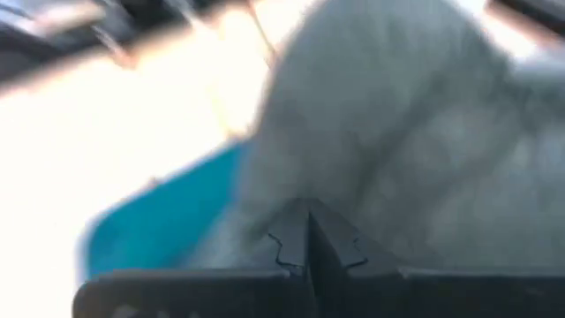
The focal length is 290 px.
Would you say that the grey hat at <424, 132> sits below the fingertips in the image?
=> no
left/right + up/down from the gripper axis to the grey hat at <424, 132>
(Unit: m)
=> right 0.049 meters, then up 0.025 meters
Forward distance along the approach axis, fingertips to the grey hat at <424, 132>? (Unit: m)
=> 0.020 meters
